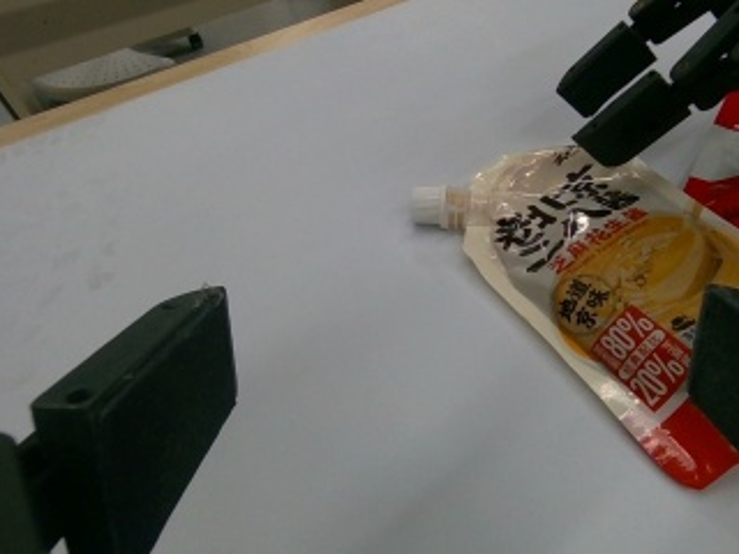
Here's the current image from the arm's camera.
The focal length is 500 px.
Does the point at 673,49 lie beyond 20 centimeters of the camera? Format: JSON -> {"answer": true}
please estimate depth for the point at 12,51
(in centimetres) Format: JSON -> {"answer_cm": 115.7}
how far away is the point at 680,282 from the point at 673,49
(in centimetres) Format: JSON -> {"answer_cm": 25.1}
So how far is the point at 116,520 from the point at 530,303, in centimetres? Format: JSON -> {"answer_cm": 16.8}
I want to know how far the point at 680,282 is from the camera. (in centimetres) Format: JSON -> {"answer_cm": 16.7}
Estimate depth: the point at 530,303. (in centimetres) Format: JSON -> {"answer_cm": 19.9}
